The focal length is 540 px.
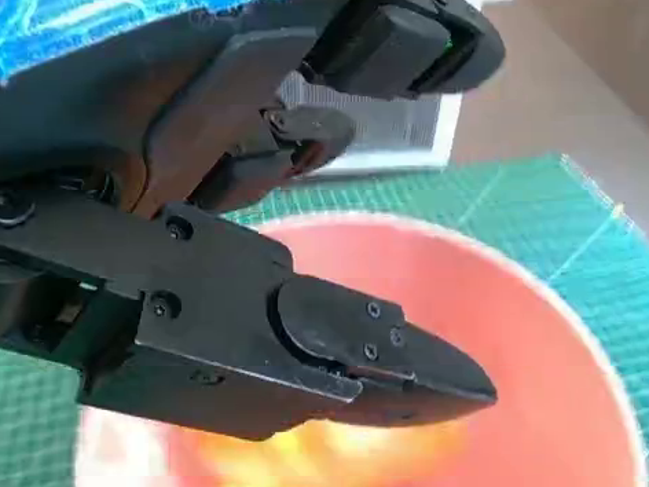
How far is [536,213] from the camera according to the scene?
0.427 m

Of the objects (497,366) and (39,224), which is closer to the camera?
(39,224)

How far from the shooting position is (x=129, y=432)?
0.644ft

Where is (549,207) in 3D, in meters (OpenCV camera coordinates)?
(0.178, -0.029, 0.434)

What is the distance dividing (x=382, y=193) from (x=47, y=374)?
0.899 ft

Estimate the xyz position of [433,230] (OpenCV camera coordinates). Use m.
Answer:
(0.055, -0.007, 0.274)

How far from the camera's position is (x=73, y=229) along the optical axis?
0.213ft

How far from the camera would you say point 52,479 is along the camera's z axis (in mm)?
269

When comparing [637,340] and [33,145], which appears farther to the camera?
[637,340]

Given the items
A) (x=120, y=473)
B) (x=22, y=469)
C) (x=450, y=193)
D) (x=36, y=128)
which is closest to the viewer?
(x=36, y=128)

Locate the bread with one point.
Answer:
[274,467]

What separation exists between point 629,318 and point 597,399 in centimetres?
17.3

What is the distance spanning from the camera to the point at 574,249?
39.9cm

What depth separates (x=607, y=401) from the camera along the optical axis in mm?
202

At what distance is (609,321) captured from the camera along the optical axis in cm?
35.1

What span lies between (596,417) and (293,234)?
0.153 m

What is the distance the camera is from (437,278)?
0.275 metres

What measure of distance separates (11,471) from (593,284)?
37.2cm
